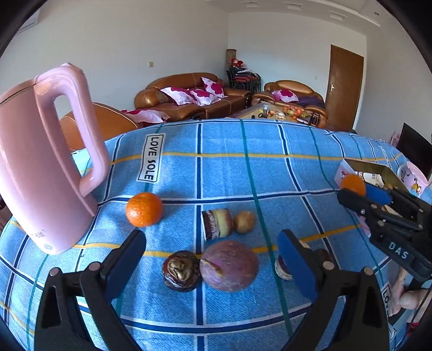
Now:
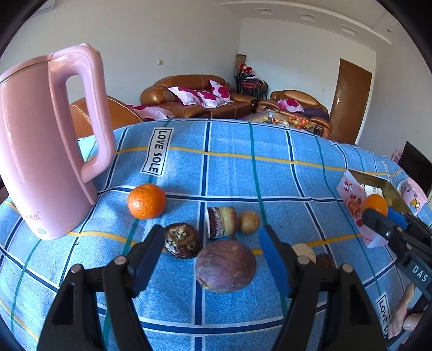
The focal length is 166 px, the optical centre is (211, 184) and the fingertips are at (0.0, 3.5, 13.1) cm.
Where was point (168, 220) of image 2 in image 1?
[166, 225]
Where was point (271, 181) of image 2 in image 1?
[266, 178]
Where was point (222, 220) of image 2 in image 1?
[217, 222]
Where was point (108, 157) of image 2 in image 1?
[103, 169]
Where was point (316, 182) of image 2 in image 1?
[312, 174]
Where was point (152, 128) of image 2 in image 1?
[144, 135]
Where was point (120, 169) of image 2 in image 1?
[116, 179]
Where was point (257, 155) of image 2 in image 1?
[251, 153]
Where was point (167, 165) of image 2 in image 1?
[161, 172]
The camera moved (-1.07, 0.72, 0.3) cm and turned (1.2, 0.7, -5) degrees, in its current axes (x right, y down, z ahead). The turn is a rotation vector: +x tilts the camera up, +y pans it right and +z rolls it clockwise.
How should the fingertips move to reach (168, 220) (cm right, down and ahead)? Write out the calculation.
Match in image 1: (166, 225)
Lens distortion: small
Without the rotation = (166, 225) rotated by (-1.2, -0.7, 5) degrees = (160, 225)
Shift in x = 160 - 168 = -8 px, too small to triangulate
Depth by eye ≈ 18.5 cm
Right of the camera = (x - centre x) × depth / focal length = (168 - 211) × 18.5 / 166 = -4.8 cm
Down from the camera = (y - centre y) × depth / focal length = (220 - 184) × 18.5 / 166 = 4.0 cm
Offset = (right, down, depth) - fingertips = (-4.8, 4.0, 18.5) - (0.0, 3.5, 13.1) = (-4.8, 0.5, 5.4) cm
If I closed now, would that point be between the fingertips? no
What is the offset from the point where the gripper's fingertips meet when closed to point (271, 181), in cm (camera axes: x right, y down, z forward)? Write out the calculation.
Match in image 1: (266, 178)
Lens distortion: small
Without the rotation = (266, 178) rotated by (-1.2, -0.7, 5) degrees = (264, 186)
Shift in x = 264 - 271 = -7 px, too small to triangulate
Depth by eye ≈ 24.9 cm
Right of the camera ≈ 9.5 cm
Down from the camera ≈ -0.5 cm
Offset = (right, down, depth) - fingertips = (9.5, -0.5, 24.9) - (0.0, 3.5, 13.1) = (9.5, -4.0, 11.8) cm
If I closed now, would that point be between the fingertips? no
